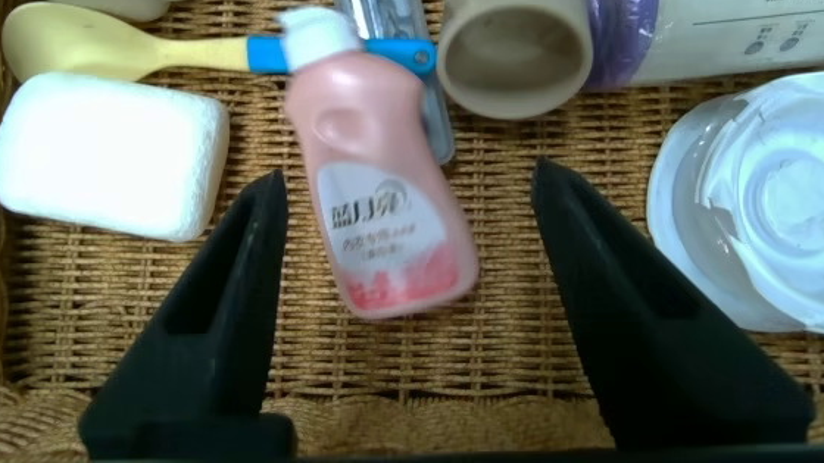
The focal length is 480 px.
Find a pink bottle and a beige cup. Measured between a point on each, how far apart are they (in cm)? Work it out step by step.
Pink bottle: at (373, 180), depth: about 16.4 cm
Beige cup: at (512, 43), depth: about 17.4 cm
Offset across the image: about 7.2 cm
Depth offset = 17.4 - 16.4 = 1.0 cm
Straight-line distance = sqrt(offset across the image^2 + depth offset^2) = sqrt(7.2^2 + 1.0^2) = 7.3 cm
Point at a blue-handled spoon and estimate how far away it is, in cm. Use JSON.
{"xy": [203, 53], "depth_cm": 20.3}
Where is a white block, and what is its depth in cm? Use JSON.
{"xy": [108, 155], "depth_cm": 18.6}
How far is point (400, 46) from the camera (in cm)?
18.8
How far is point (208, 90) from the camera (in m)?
0.214
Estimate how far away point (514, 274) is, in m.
0.207
